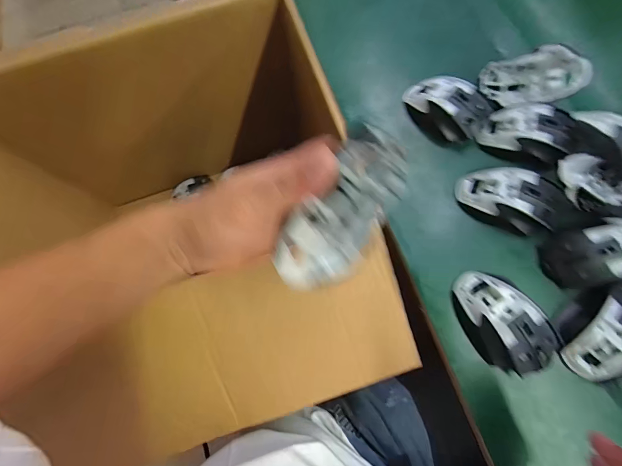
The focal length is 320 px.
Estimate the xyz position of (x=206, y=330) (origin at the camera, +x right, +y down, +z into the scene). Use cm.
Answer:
(-10.9, 10.1, 33.1)

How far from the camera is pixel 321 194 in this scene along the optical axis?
0.798 feet

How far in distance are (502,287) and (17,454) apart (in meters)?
0.435

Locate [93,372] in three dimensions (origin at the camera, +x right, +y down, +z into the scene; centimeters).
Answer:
(-23.3, 14.9, 34.1)

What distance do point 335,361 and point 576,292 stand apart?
0.278 meters

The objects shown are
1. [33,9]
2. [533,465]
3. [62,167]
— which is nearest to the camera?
[533,465]

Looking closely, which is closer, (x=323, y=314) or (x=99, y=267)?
(x=99, y=267)

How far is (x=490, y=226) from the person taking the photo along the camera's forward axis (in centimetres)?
39.2

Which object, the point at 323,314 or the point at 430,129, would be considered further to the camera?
the point at 430,129

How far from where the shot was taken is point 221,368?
0.340 metres

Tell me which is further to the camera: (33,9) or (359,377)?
(33,9)

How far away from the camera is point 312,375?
1.162 feet

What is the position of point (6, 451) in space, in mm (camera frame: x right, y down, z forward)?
(-195, 140, 205)

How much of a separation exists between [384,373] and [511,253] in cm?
21.2

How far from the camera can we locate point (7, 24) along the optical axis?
145.4cm

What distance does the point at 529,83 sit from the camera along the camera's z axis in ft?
1.380

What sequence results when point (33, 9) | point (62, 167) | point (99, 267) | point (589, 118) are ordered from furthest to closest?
point (33, 9) → point (62, 167) → point (589, 118) → point (99, 267)

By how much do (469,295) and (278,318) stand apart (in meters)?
0.216

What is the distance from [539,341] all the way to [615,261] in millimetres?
119

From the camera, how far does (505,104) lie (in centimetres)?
41.4

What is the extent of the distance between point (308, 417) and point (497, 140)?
0.443m

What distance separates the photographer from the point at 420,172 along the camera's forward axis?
0.429 meters

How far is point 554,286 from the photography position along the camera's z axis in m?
0.370
